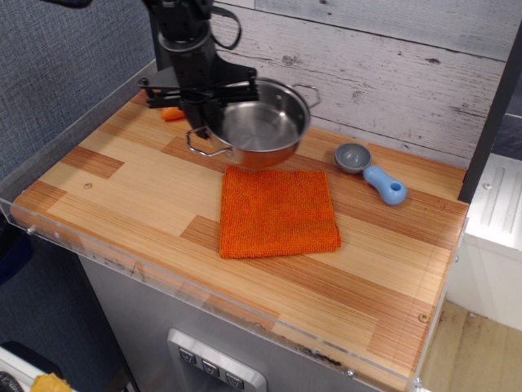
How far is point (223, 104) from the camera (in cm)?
43.4
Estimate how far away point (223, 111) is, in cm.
44.0
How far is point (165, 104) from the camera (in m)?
0.446
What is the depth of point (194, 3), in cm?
36.6
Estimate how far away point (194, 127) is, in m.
0.458
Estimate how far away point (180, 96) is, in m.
0.433
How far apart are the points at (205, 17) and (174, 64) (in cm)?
4.9
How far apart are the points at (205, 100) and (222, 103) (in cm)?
1.9
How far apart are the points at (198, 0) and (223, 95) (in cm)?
9.9
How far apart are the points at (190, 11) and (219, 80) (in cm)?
7.1
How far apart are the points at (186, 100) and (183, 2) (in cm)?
9.6
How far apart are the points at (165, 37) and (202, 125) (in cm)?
10.1
